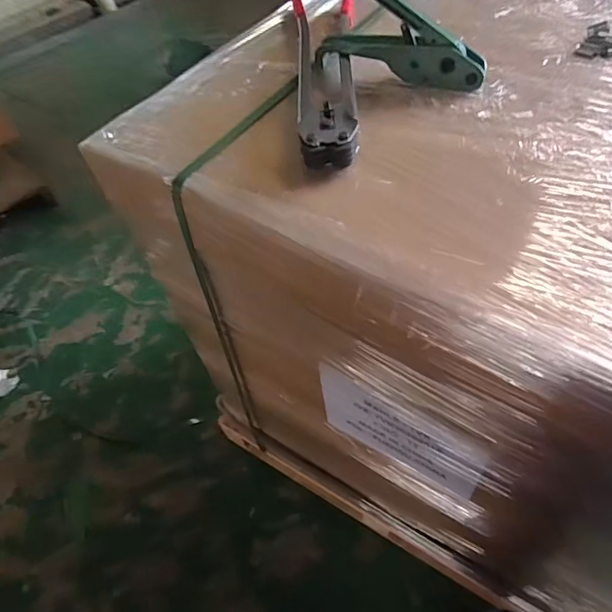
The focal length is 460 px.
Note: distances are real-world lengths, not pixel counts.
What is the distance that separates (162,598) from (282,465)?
1.471 feet

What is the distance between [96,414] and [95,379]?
144 mm

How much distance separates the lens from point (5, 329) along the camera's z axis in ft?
5.75

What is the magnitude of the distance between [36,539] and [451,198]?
1360mm

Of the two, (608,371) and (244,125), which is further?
(244,125)

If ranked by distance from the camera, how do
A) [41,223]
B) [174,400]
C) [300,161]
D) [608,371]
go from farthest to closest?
[41,223]
[174,400]
[300,161]
[608,371]

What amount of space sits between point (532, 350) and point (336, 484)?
2.892 ft

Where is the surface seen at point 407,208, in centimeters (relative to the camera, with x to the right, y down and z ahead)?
(12.7, -11.9, 57.7)

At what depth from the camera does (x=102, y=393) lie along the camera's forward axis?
1.60 m

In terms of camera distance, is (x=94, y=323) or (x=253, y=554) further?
(x=94, y=323)

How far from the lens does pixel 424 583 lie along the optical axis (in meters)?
1.09

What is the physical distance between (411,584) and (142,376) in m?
1.08

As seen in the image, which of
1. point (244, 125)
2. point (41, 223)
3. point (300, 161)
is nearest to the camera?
point (300, 161)

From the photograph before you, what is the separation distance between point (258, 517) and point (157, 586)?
0.30 meters

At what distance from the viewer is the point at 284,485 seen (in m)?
1.28

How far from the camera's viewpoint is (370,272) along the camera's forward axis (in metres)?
0.51

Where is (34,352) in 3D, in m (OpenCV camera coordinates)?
(-0.910, 0.164, 1.651)

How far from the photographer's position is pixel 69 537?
4.162 ft

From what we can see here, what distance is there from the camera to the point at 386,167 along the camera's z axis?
624 mm

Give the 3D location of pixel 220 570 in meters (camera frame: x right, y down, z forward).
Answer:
(-0.221, 0.689, 1.179)

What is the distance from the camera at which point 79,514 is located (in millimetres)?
1315

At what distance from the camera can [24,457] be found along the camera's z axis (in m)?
1.44
